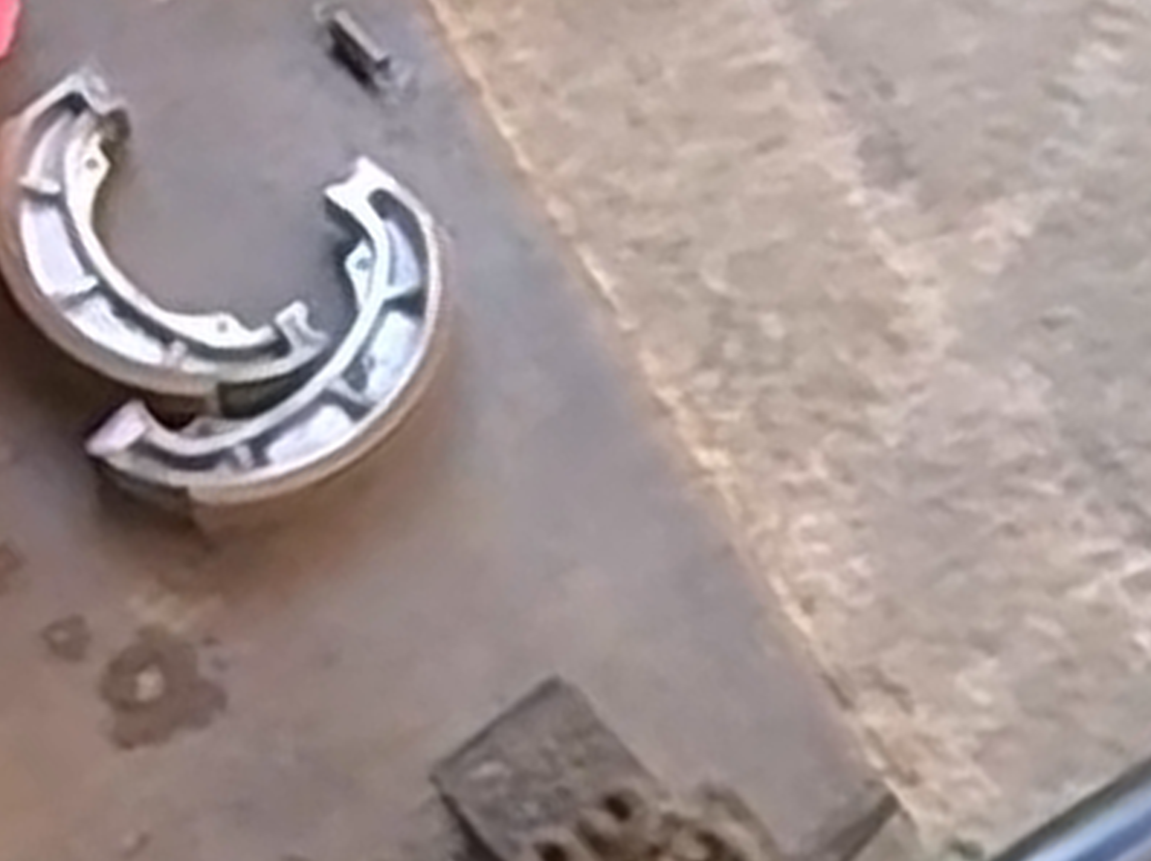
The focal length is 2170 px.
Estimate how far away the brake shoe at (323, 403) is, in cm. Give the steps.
Opposite edges: (420, 200), (138, 495)
Physical size parallel to the image plane ≈ 10.5 cm
Size in the image = √((420 - 138)² + (495 - 200)²) = 408 px
Distance from the camera = focal length · physical size / size in the image = 2170 · 10.5 / 408 = 55.8 cm
